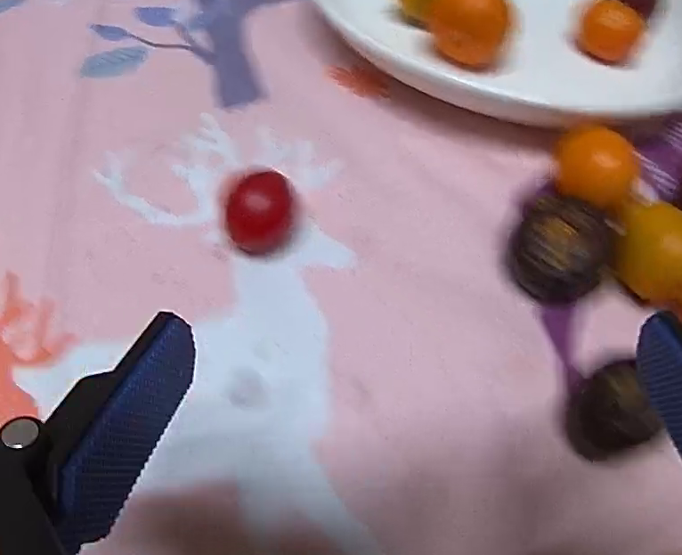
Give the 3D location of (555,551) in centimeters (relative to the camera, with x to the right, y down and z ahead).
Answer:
(6.2, 8.9, 14.7)

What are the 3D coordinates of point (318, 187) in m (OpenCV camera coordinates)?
(-0.010, -0.037, 0.227)

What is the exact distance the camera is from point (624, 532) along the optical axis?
0.484 feet

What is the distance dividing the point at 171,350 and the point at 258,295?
0.298ft

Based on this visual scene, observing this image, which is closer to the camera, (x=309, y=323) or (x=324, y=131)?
(x=309, y=323)

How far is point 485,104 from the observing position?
0.218 m

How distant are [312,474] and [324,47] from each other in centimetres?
21.3

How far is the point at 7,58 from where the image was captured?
27.1 cm

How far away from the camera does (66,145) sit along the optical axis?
0.235m

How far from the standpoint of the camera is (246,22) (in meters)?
0.288

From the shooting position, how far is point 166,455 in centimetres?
16.5

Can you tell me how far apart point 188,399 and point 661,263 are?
17.3 cm

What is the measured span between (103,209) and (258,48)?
12.4 cm

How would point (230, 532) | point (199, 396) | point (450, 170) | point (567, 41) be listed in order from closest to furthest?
point (230, 532) < point (199, 396) < point (450, 170) < point (567, 41)

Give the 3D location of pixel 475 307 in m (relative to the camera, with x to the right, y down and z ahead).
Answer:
(0.049, 0.012, 0.197)

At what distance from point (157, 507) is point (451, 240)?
146 millimetres

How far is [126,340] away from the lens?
0.611ft

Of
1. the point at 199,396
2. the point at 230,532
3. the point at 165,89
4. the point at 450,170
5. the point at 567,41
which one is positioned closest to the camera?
the point at 230,532

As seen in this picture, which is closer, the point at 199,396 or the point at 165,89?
the point at 199,396

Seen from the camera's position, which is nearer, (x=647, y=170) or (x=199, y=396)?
(x=199, y=396)

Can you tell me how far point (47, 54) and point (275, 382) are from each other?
0.788 ft

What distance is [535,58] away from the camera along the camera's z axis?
0.272 m

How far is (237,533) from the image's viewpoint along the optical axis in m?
0.153
